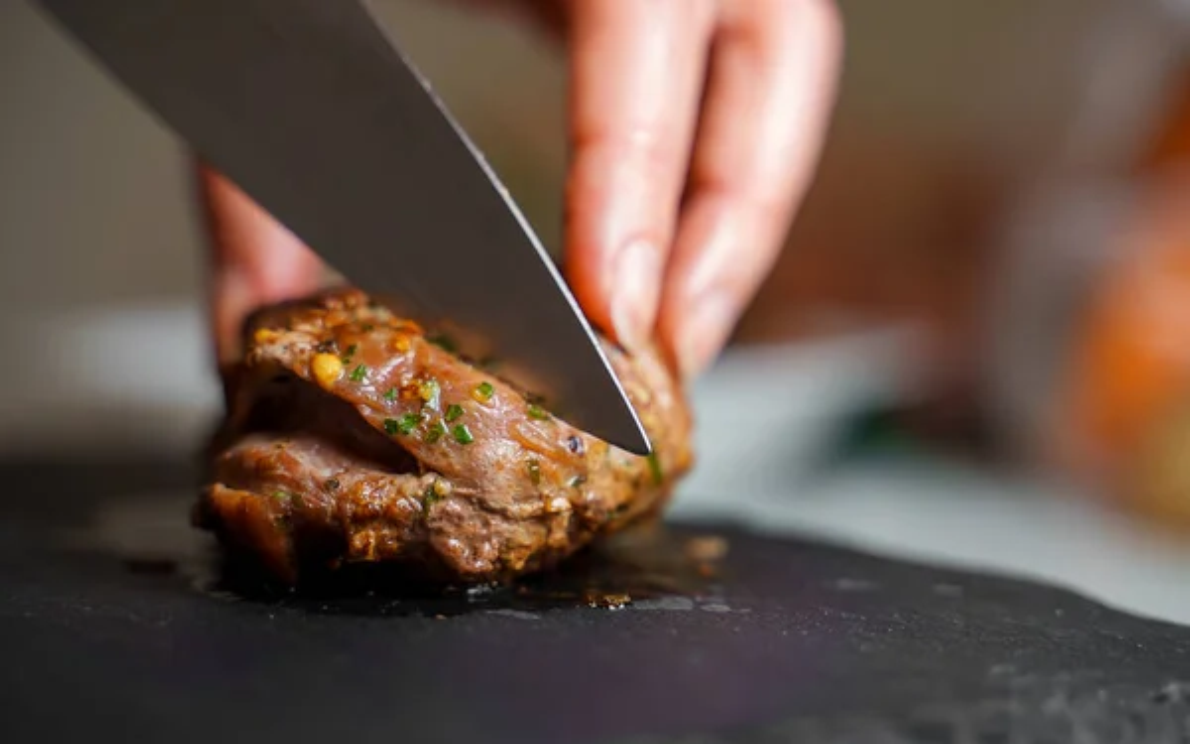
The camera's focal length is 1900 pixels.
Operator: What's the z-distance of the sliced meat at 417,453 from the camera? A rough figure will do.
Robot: 26 cm.
